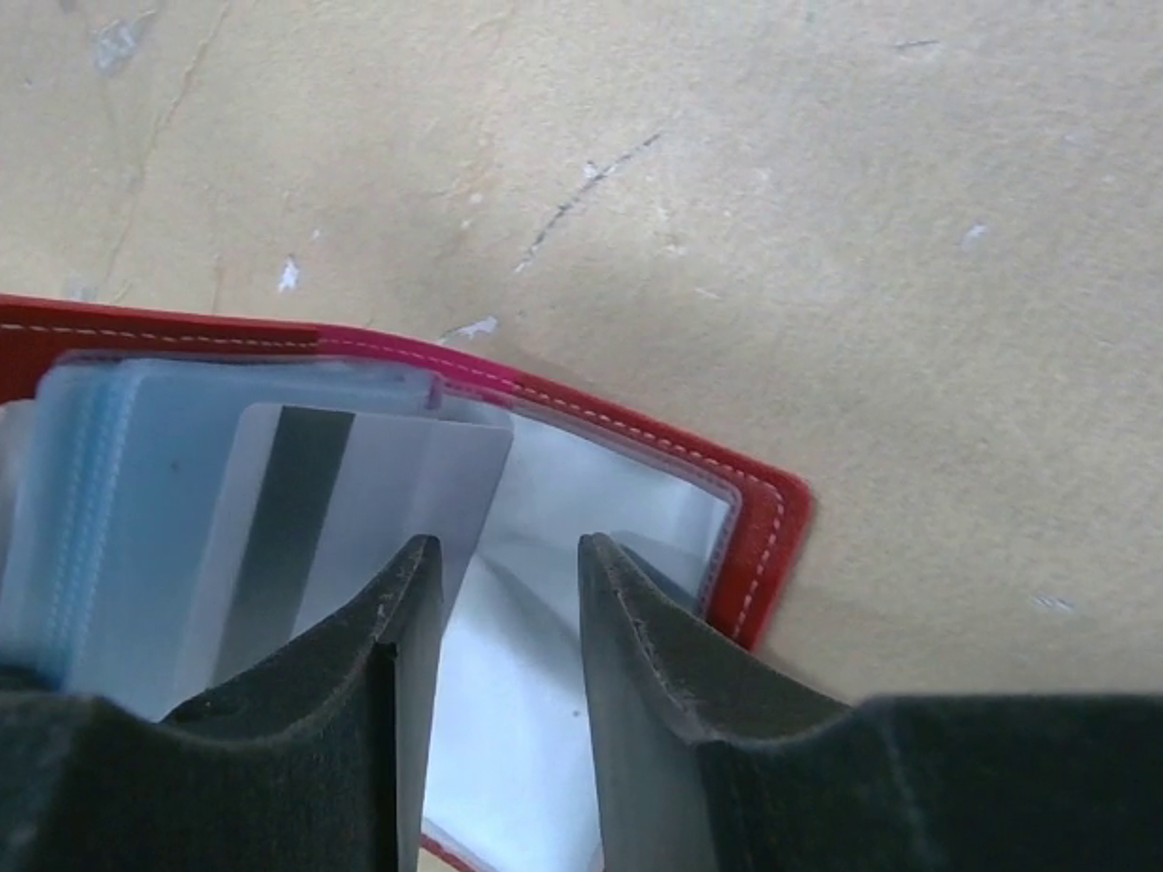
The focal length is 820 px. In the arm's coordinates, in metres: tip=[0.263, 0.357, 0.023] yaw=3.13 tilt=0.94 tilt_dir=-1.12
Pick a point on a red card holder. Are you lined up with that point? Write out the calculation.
Red card holder: at (10, 335)
Spot straight below the gripper: (532, 543)
Offset right in the image ~ -0.024 m
Offset up in the image ~ 0.036 m
Image right, in the arm's axes = (cos(yaw), sin(yaw)) = (cos(3.13), sin(3.13)) = (-1.000, 0.012)
Image up, in the arm's axes = (-sin(yaw), cos(yaw)) = (-0.012, -1.000)
Move = offset right * image right + offset up * image up = -0.024 * (-1.000, 0.012) + 0.036 * (-0.012, -1.000) = (0.024, -0.036) m
New position = tip + move = (0.263, 0.357) + (0.024, -0.036) = (0.287, 0.321) m
Distance to move = sqrt(0.024**2 + (-0.036)**2) = 0.043 m
Lined up (within 0.02 m)? 0.043 >= 0.02, so no
